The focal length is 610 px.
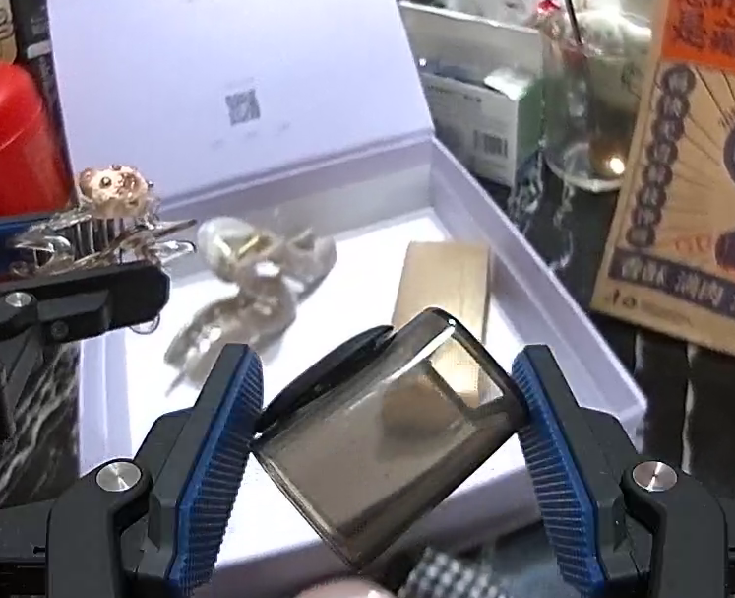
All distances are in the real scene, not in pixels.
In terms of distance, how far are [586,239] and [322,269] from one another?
0.554 feet

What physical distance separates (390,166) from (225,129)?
104 millimetres

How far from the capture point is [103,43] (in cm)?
32.7

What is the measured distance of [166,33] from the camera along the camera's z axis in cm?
33.3

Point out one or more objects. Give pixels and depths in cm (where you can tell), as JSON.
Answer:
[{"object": "smoky grey translucent cup-like container", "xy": [390, 450], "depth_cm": 10.1}, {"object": "flat gold card", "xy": [444, 302]}, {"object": "clear hair clip", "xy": [252, 283]}]

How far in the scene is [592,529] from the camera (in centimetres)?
7.4

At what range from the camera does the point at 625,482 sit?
8.0 centimetres

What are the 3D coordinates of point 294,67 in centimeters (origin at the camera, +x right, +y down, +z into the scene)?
(-4.5, -13.9, 34.7)

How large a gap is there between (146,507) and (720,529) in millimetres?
78

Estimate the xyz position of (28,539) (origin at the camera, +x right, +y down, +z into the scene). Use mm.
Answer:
(-48, 36, 72)

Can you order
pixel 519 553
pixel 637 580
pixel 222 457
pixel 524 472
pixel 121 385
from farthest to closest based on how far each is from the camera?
pixel 121 385, pixel 519 553, pixel 524 472, pixel 222 457, pixel 637 580

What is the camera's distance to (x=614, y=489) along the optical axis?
0.08m

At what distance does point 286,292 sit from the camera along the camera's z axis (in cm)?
33.5

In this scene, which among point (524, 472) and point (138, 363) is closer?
point (524, 472)

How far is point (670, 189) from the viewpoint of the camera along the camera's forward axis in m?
0.25

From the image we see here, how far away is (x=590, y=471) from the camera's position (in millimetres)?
83

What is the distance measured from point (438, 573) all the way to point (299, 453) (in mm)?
142

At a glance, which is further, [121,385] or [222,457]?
[121,385]
